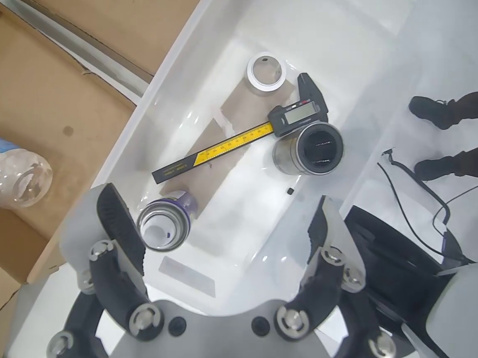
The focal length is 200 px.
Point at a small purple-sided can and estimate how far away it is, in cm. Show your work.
Location: (167, 224)
Endpoints: (159, 198), (181, 245)
Size in the image = sqrt((181 - 159)**2 + (245 - 198)**2) = 52 px
True size ~ 4.1 cm
Depth = focal length * true size / size in the image = 200 * 4.1 / 52 = 15.8 cm
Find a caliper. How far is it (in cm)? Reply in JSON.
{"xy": [230, 145], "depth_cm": 25.0}
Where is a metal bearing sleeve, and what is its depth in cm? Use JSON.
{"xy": [309, 150], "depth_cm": 19.9}
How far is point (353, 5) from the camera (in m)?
0.254
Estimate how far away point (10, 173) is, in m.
0.194
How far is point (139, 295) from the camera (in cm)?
7.1
